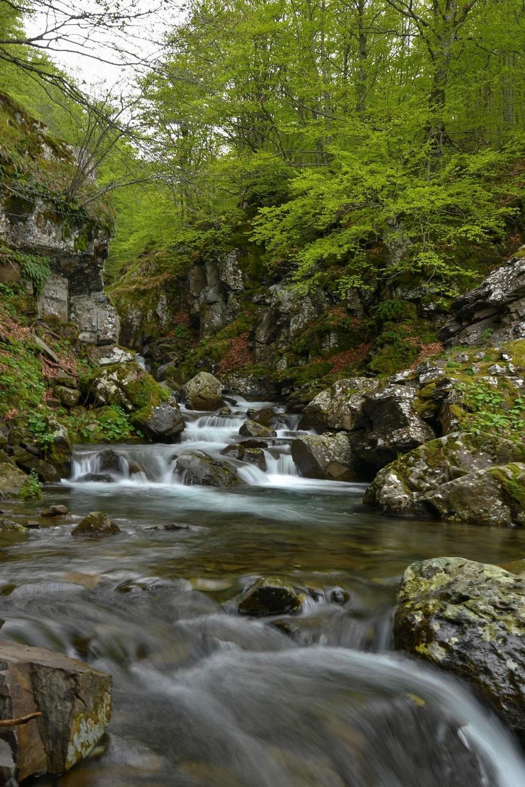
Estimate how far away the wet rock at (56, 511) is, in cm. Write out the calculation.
Edges: (41, 513), (68, 509)
Real span ≈ 35.1 cm
Apparent span = sqrt((68 - 41)^2 + (513 - 509)^2) = 27 px
Focal length ≈ 480 px
Distance = focal length * real span / apparent span = 480 * 35.1 / 27 = 624.0 cm
